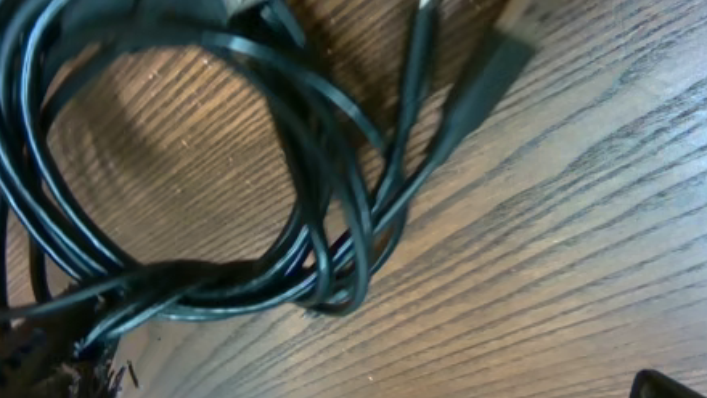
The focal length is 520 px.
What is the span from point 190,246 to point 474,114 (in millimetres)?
139

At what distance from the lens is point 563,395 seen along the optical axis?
210 millimetres

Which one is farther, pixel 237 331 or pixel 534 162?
pixel 237 331

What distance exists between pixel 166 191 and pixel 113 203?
32mm

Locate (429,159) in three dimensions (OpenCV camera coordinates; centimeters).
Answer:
(2.3, -1.2, 15.6)

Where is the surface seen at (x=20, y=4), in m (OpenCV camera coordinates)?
(-0.098, -0.057, 0.156)

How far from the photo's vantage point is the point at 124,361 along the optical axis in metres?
0.321

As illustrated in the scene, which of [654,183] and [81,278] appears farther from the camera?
[81,278]

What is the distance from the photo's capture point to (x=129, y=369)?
0.325 meters

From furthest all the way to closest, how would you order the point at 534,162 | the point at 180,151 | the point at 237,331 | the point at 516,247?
the point at 237,331 → the point at 180,151 → the point at 516,247 → the point at 534,162

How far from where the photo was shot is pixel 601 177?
0.475ft

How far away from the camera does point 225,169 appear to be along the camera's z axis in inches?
7.51

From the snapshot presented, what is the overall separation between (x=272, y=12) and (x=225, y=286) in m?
0.089

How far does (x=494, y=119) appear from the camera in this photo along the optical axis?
0.475 feet

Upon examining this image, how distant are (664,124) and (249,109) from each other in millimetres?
121

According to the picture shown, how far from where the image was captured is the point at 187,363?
29.5 cm

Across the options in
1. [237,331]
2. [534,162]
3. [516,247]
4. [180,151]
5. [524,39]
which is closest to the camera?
[524,39]

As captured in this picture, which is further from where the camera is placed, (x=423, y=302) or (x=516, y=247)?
(x=423, y=302)

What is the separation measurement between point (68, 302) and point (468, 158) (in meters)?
0.131

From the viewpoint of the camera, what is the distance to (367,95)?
0.503ft

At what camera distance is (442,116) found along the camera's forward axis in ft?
0.488

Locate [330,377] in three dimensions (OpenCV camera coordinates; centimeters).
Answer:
(-1.1, 8.8, 25.7)

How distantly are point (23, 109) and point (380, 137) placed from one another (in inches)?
4.41
